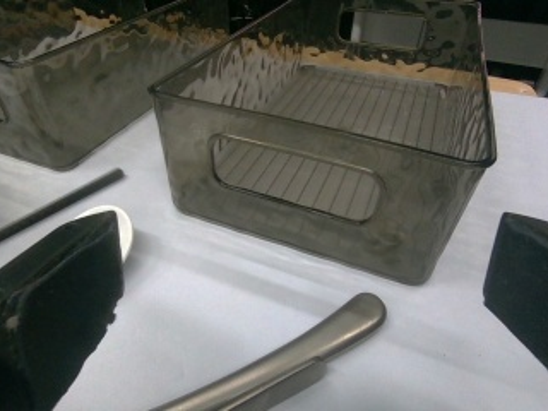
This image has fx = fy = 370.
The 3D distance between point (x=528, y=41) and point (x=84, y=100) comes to 170.9 cm.
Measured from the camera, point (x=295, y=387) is 14.7 cm away.
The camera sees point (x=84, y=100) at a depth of 25.1 cm.
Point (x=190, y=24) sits 34.4 cm from the camera.
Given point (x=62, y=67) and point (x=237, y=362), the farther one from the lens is point (x=62, y=67).
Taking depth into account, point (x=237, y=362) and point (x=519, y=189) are 21.7 cm apart.
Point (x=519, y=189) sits 25.1 cm from the camera.
